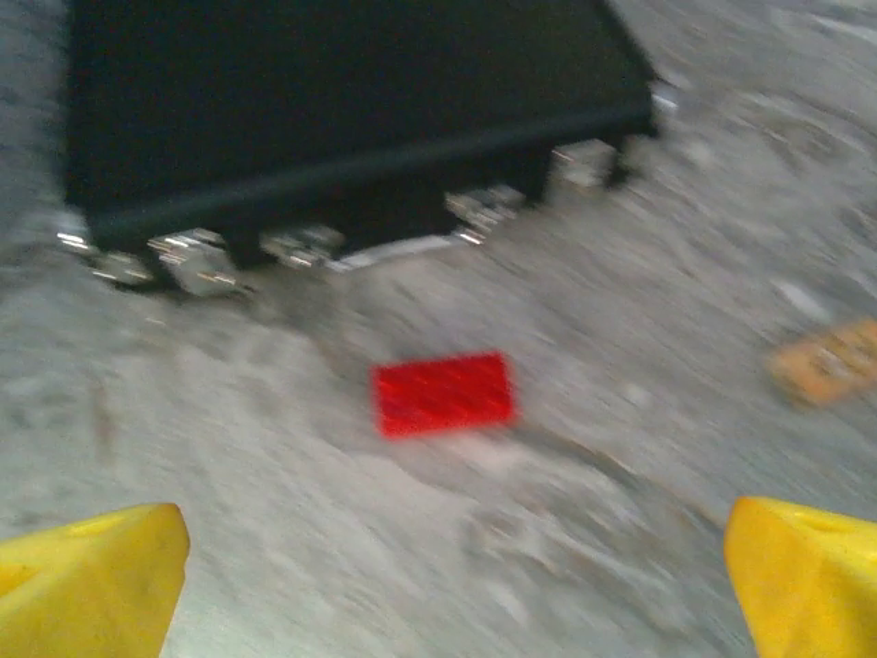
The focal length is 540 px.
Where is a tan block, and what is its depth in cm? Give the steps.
Location: (828, 362)
Edges: (817, 334), (841, 398)
Apparent size = √((841 - 817)² + (398 - 334)²) = 68 px
Physical size ≈ 3.4 cm
Distance = focal length × physical size / apparent size = 540 × 3.4 / 68 = 27.0 cm
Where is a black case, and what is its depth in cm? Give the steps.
Location: (341, 110)
Edges: (65, 145), (628, 145)
Apparent size = 628 - 65 = 563 px
Physical size ≈ 26.8 cm
Distance = focal length × physical size / apparent size = 540 × 26.8 / 563 = 25.7 cm
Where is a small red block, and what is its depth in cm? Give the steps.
Location: (443, 394)
Edges: (374, 405), (513, 386)
Apparent size = √((513 - 374)² + (405 - 386)²) = 140 px
Physical size ≈ 6.5 cm
Distance = focal length × physical size / apparent size = 540 × 6.5 / 140 = 25.1 cm
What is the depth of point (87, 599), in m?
0.070
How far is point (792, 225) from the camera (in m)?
0.315
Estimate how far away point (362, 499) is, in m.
0.248
